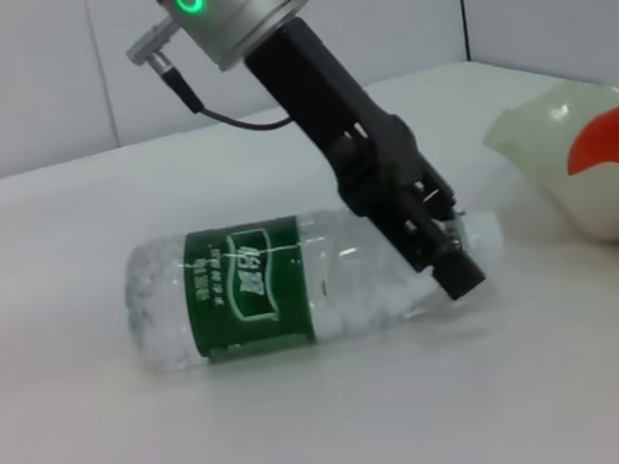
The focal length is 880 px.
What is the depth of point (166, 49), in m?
0.89
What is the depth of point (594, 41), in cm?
82.1
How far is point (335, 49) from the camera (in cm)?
96.2
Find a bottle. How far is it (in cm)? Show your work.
Location: (318, 277)
Opposite edges: (272, 221), (295, 344)
Size in pixels = √((295 − 272)² + (344 − 221)²) = 125 px
Real size ≈ 5.8 cm
Depth = focal length × real size / size in pixels = 880 × 5.8 / 125 = 40.8 cm
